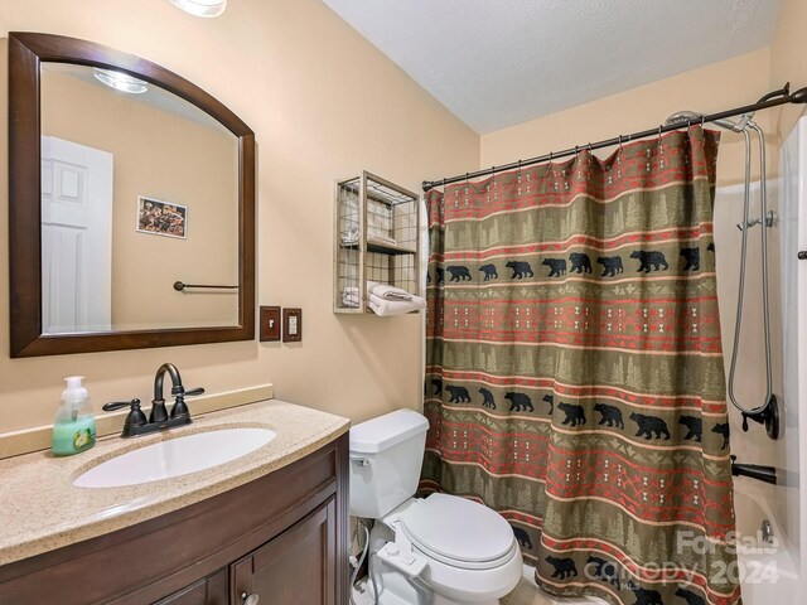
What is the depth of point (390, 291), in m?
1.464
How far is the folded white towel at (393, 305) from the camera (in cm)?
143.5
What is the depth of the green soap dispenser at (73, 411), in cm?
76.4
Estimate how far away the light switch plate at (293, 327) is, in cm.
129.6
